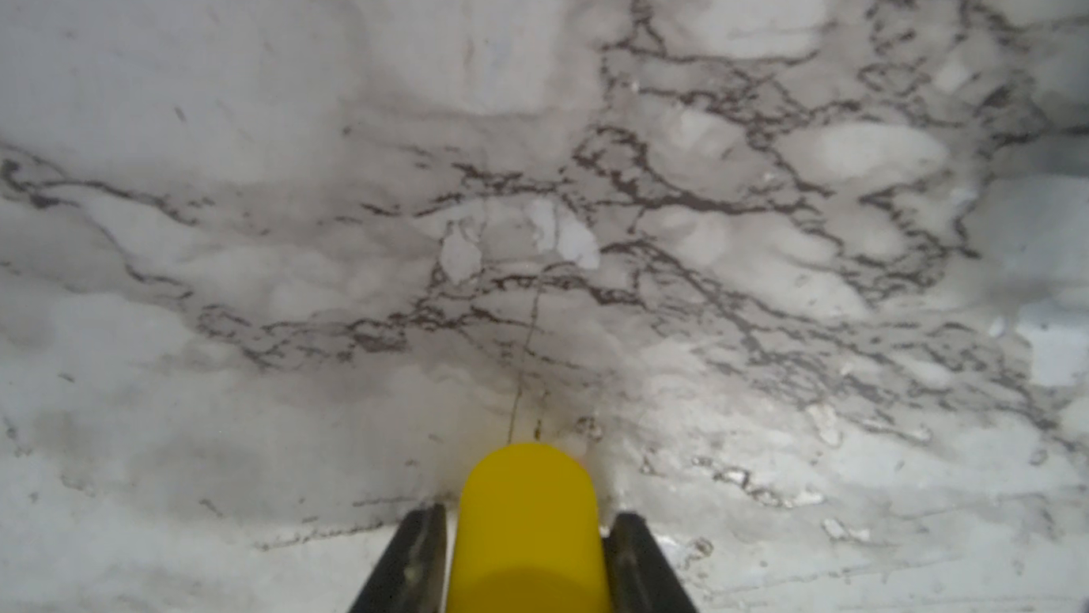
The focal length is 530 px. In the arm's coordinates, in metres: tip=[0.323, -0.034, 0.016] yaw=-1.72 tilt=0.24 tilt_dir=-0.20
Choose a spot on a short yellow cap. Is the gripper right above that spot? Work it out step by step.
Short yellow cap: at (526, 569)
Spot straight below the gripper: (516, 532)
Offset right in the image ~ 0.001 m
Offset up in the image ~ 0.008 m, after correcting for the viewing angle (in raw pixels, the point is below the landing spot)
Image right, in the arm's axes = (cos(yaw), sin(yaw)) = (cos(-1.72), sin(-1.72)) = (-0.149, -0.989)
Image up, in the arm's axes = (-sin(yaw), cos(yaw)) = (0.989, -0.149)
Move = offset right * image right + offset up * image up = 0.001 * (-0.149, -0.989) + 0.008 * (0.989, -0.149) = (0.008, -0.002) m
Goal = tip + move = (0.323, -0.034) + (0.008, -0.002) = (0.331, -0.036) m
Distance to move = sqrt(0.008**2 + (-0.002)**2) = 0.008 m
Lined up (within 0.02 m)? 0.008 < 0.02, so yes
